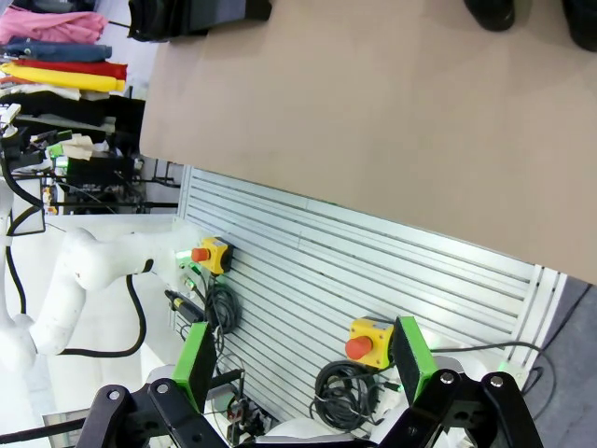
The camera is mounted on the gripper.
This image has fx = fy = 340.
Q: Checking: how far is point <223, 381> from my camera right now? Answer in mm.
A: 674 millimeters
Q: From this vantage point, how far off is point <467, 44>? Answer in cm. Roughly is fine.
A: 37 centimeters
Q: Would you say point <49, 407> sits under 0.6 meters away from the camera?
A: No
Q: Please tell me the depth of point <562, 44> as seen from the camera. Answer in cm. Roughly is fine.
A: 28 centimeters
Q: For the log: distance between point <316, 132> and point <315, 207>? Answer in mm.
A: 211 millimeters
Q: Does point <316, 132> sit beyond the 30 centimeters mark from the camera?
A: Yes
